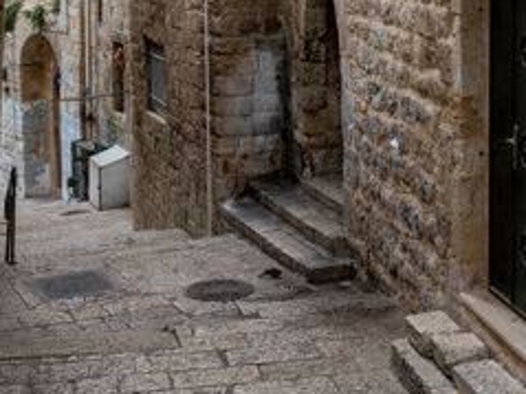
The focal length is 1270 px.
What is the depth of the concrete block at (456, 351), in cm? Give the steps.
Edges: (431, 351), (489, 351)
True span ≈ 28.8 cm
Span in the image = 489 − 431 = 58 px
Distance = focal length × true span ÷ span in the image = 1270 × 28.8 ÷ 58 = 630.6 cm
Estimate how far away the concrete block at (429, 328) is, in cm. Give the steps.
Edges: (410, 342), (446, 313)
True span ≈ 24.2 cm
Span in the image = √((446 − 410)² + (342 − 313)²) = 46 px
Distance = focal length × true span ÷ span in the image = 1270 × 24.2 ÷ 46 = 668.1 cm
